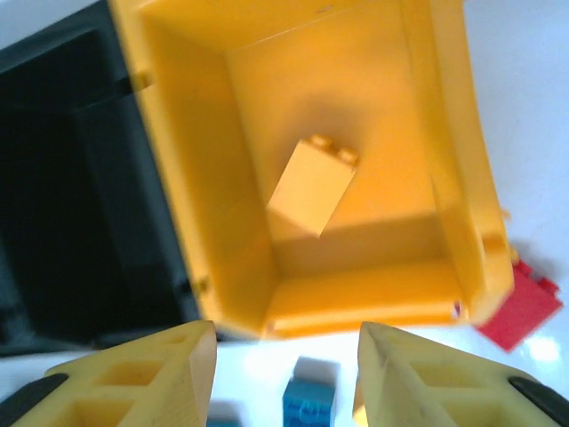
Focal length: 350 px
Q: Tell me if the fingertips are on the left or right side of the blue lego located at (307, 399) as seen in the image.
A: Left
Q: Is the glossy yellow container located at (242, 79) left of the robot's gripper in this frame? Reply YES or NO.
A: YES
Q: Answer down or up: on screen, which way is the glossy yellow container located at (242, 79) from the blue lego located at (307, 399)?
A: Up
